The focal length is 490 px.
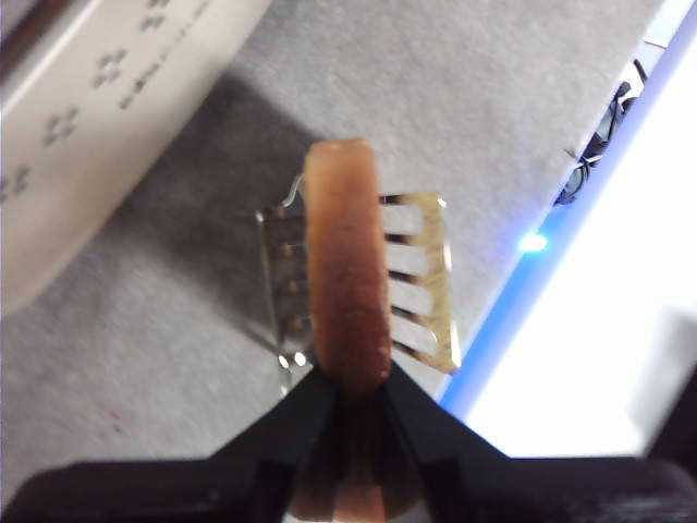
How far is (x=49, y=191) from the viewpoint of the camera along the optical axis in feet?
0.357

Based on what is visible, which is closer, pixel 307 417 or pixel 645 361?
pixel 307 417

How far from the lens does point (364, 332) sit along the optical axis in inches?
4.02

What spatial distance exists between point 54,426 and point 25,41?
215mm

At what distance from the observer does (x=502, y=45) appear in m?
0.273

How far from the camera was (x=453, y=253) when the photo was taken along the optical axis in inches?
10.85

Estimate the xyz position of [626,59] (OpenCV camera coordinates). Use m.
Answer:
(0.161, -0.121, 0.297)

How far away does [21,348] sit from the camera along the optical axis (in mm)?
218

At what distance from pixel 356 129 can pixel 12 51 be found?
20.2cm

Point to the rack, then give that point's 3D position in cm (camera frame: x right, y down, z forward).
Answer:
(424, 286), at (3.1, 1.1, 22.5)

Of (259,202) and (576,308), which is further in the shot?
(576,308)

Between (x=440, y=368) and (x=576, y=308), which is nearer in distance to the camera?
(x=440, y=368)

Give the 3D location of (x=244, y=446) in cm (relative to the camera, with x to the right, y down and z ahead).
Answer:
(-1.9, 3.1, 8.2)

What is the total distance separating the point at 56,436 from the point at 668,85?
0.394 meters

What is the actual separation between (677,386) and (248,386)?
0.919 ft

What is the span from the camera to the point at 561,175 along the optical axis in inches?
11.47

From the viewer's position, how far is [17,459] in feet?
0.728

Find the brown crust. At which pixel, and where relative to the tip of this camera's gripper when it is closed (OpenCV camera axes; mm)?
(346, 274), offset (-3, -27, -22)

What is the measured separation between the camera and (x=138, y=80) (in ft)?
0.362
